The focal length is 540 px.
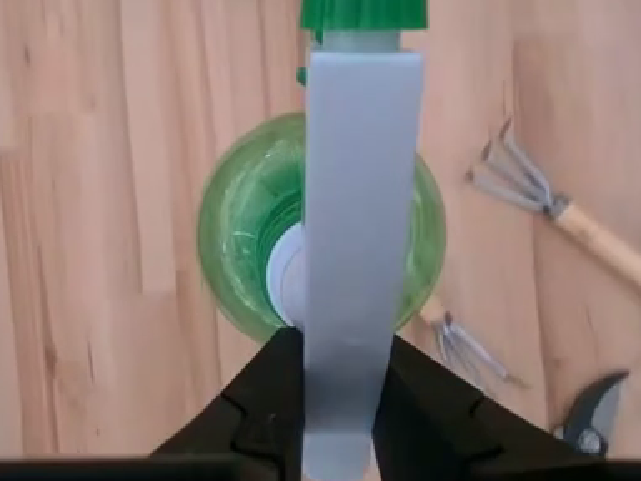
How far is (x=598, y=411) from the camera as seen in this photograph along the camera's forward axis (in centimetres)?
34.0

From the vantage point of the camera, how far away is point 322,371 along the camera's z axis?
8.8cm

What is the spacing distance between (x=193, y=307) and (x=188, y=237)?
0.151ft

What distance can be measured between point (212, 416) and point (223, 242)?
103 mm

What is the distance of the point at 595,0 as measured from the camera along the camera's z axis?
0.363m

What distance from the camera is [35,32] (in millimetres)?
358

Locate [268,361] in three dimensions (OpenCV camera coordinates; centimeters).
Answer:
(-0.9, 2.0, 8.7)

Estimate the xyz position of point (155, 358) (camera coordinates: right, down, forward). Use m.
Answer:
(-0.109, 0.078, 0.346)

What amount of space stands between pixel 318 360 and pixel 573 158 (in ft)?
1.055

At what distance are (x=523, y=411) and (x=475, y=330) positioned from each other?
0.060 m

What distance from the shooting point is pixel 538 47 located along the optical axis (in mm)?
360

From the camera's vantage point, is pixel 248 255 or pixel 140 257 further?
pixel 140 257

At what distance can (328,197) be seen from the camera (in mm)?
75

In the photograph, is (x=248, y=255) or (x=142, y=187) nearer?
(x=248, y=255)

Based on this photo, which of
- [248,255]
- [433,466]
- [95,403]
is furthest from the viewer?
[95,403]

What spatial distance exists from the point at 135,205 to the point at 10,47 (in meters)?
0.140

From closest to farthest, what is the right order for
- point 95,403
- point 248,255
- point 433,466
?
point 433,466 < point 248,255 < point 95,403

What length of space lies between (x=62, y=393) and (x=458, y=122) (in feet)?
1.035

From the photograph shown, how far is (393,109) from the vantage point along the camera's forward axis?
7.0 centimetres

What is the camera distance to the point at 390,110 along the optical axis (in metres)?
0.070

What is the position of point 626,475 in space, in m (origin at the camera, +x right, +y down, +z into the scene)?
(0.020, 0.016, 0.036)

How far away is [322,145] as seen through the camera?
72 mm

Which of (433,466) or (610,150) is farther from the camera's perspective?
(610,150)
